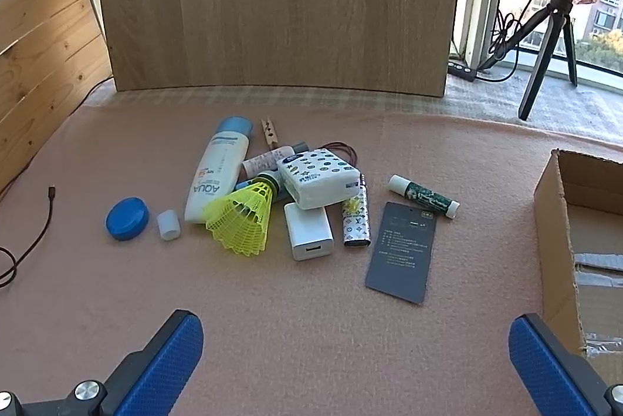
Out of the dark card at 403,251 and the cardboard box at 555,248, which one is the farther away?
Looks like the dark card.
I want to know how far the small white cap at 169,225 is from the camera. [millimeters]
That's 315 millimeters.
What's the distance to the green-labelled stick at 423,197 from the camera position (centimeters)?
Somewhere near 33.3 centimeters.
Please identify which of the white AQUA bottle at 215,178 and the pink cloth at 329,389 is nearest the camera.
The pink cloth.
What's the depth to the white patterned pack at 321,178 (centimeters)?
I'd estimate 29.4 centimeters.
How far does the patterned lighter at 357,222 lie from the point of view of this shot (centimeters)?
It's about 31.7 centimeters away.
